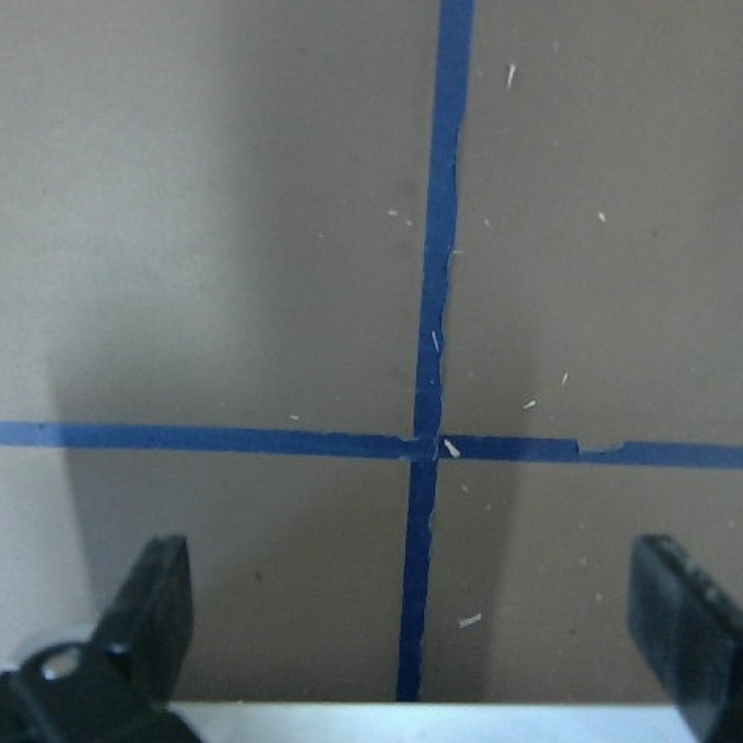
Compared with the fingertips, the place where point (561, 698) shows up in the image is lower.
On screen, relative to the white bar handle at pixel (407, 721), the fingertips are higher.
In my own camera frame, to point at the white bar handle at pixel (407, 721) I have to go down.
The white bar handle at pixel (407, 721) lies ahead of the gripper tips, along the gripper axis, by 67mm.
